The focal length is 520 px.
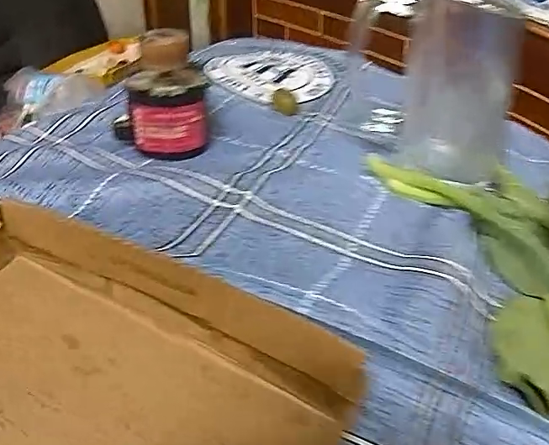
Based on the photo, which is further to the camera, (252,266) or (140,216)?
(140,216)

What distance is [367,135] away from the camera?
42.2 centimetres

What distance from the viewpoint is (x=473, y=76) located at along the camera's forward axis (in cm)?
32.0

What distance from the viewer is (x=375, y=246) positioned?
304mm

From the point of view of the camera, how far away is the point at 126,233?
0.936ft

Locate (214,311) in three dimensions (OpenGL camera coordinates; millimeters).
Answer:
(-25, -37, -209)

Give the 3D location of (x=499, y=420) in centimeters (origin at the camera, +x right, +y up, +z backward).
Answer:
(10.9, -7.9, -21.1)

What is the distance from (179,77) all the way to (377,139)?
0.166 meters

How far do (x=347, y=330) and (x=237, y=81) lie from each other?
1.007 feet

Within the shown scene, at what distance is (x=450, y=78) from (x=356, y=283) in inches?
6.37

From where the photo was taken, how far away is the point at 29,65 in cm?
104.6

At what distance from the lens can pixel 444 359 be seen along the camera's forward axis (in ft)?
0.759

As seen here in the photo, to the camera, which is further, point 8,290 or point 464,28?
point 464,28

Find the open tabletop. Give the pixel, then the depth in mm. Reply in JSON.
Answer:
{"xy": [417, 374], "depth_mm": 224}

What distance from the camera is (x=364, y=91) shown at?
1.640ft

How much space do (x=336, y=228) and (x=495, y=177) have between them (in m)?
0.149

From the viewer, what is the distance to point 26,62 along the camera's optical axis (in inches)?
41.07

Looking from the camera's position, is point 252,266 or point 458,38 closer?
point 252,266
